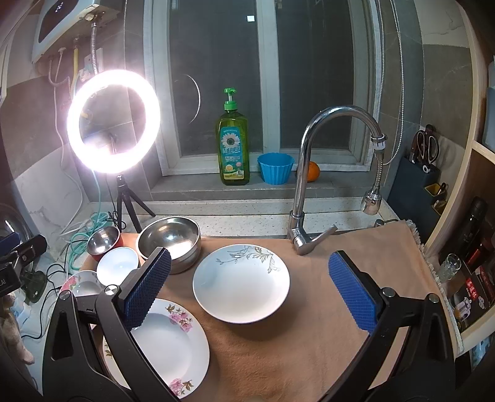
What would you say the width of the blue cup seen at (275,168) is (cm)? I'd estimate 9.7 cm.
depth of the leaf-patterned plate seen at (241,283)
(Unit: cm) About 35.0 cm.
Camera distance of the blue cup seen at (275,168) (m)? 0.533 m from the camera.
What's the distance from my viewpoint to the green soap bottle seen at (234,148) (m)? 0.513 m or so.
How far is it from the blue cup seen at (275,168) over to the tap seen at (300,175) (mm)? Straight line: 174 mm.
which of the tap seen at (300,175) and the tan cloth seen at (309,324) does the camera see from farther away Probably the tap.
